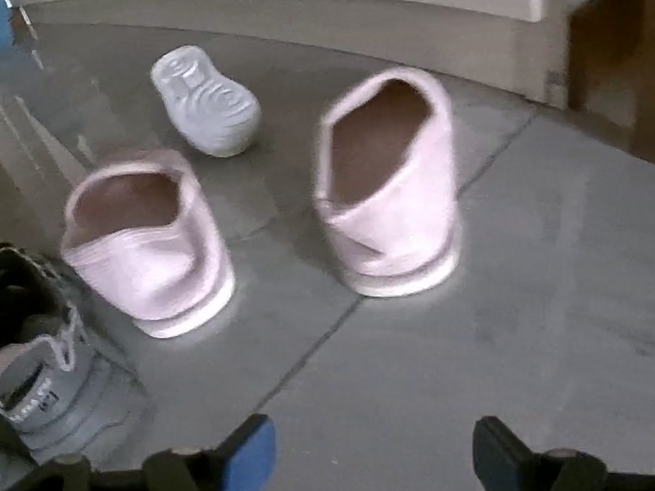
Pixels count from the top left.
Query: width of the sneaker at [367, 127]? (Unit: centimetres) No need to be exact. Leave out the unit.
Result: 9
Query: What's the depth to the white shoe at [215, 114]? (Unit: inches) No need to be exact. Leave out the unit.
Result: 17
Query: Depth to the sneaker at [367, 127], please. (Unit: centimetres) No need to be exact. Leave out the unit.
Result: 38
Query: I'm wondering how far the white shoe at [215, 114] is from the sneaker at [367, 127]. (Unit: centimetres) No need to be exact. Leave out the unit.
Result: 14
